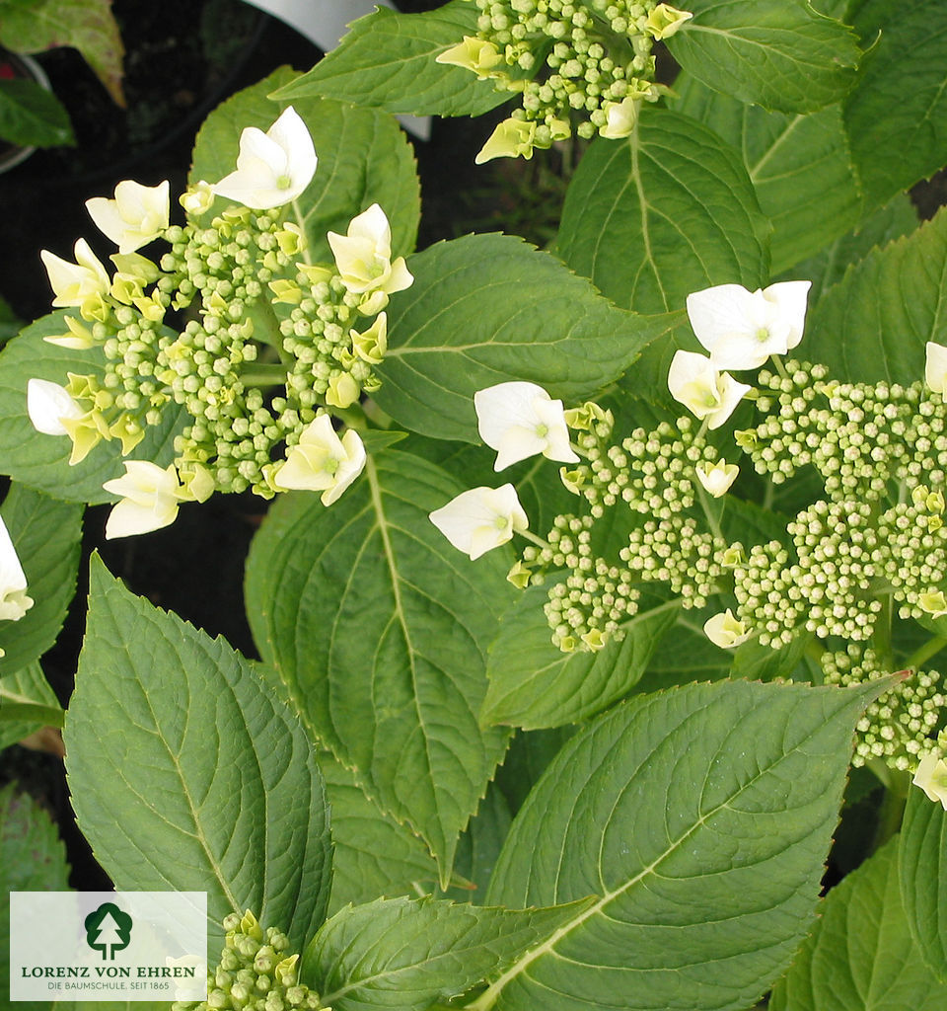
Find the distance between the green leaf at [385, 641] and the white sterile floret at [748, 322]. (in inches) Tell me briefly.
Estimated: 5.4 in.

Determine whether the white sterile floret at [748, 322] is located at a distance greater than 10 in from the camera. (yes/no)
Yes.

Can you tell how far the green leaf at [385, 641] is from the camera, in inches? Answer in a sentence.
It's roughly 17.5 in from the lens.

